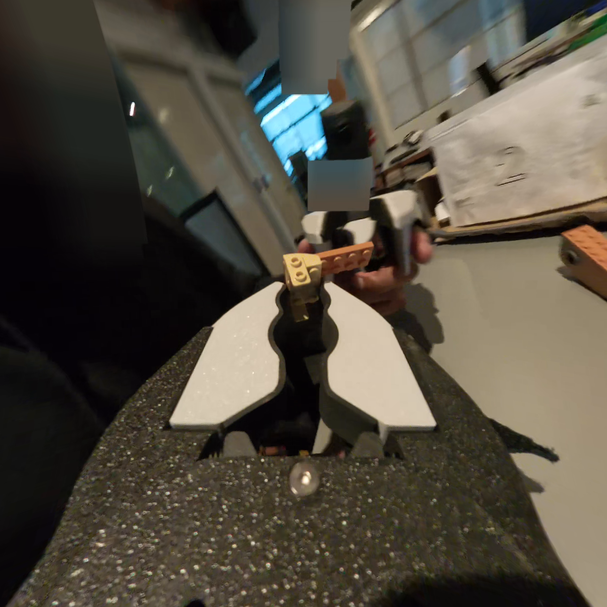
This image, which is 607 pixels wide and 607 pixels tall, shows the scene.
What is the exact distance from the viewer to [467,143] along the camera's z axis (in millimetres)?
329

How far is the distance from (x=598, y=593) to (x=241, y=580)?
15.0 centimetres

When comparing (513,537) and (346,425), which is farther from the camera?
(346,425)

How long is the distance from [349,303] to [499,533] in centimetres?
7.8

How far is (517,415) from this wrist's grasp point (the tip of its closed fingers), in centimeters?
15.2

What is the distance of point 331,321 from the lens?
0.098 m

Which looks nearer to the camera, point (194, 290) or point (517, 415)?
point (517, 415)

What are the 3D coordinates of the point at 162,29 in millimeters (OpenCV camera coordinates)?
(-1374, -2679, 2491)

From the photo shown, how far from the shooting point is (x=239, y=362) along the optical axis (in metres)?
0.080

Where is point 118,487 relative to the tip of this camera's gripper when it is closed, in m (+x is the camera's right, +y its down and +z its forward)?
(-0.037, 0.047, -0.093)

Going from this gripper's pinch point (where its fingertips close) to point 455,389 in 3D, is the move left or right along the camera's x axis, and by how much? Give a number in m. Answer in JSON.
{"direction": "right", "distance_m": 0.043}

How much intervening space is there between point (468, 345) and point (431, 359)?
0.162 m

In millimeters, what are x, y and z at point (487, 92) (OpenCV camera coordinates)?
(2341, -2682, 3232)

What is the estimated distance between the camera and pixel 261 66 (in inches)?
142.74

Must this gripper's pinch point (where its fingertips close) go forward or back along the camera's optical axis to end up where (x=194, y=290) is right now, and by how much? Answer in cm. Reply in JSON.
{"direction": "forward", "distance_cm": 14.9}

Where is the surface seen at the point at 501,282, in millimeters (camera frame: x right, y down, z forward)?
(196, -21, 253)

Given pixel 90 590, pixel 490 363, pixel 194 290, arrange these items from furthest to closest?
pixel 194 290 > pixel 490 363 > pixel 90 590

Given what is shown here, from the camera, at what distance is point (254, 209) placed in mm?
3133

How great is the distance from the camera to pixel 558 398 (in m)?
0.152

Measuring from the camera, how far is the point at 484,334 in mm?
213

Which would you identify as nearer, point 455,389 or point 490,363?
point 455,389

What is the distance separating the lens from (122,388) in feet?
0.644

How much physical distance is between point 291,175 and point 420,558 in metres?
4.845

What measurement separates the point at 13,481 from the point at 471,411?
0.221m

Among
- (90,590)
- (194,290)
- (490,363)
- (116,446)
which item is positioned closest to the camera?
(90,590)

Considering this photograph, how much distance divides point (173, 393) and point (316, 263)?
7.7 centimetres

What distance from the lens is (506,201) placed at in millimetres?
320
